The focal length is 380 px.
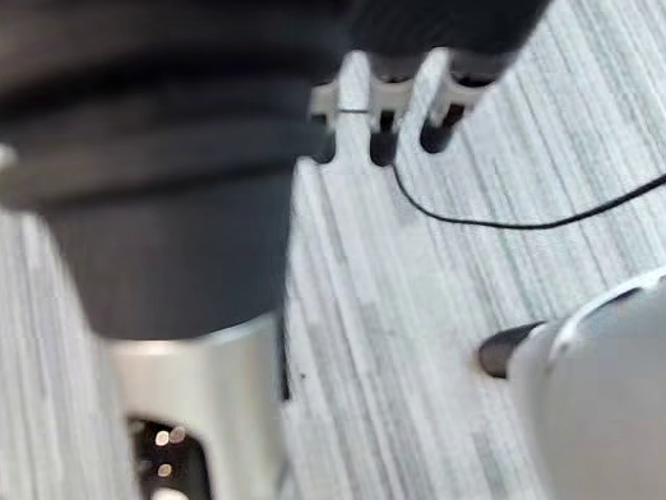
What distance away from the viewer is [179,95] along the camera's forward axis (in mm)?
43

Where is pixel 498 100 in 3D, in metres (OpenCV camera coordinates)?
(0.233, -0.214, 0.554)

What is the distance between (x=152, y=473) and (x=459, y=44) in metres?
0.103

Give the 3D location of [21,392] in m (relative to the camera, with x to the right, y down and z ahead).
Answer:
(-0.687, 0.313, 0.819)

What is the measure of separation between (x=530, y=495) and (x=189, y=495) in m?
0.545

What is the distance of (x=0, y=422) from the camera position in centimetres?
83.7

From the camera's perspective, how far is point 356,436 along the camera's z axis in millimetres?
551

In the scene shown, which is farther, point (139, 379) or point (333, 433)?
point (333, 433)

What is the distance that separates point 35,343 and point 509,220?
3.177 ft

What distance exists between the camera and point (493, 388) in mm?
506

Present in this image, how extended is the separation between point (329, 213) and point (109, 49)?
0.573 m

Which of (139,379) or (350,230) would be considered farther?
(350,230)

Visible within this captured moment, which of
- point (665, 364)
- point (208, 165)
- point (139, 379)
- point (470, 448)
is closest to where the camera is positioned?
point (208, 165)

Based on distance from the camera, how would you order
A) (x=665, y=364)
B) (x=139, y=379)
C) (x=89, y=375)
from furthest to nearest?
(x=89, y=375)
(x=665, y=364)
(x=139, y=379)

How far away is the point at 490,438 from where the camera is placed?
0.500m

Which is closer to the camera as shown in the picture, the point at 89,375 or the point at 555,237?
the point at 555,237

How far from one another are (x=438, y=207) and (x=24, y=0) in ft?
1.789

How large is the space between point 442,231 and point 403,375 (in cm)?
21.0

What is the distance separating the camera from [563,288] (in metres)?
0.500

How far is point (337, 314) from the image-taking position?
0.584 m

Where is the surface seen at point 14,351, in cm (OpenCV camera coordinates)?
(-71.9, 22.9, 84.0)

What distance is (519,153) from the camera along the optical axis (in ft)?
1.762

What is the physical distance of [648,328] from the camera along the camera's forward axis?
189mm
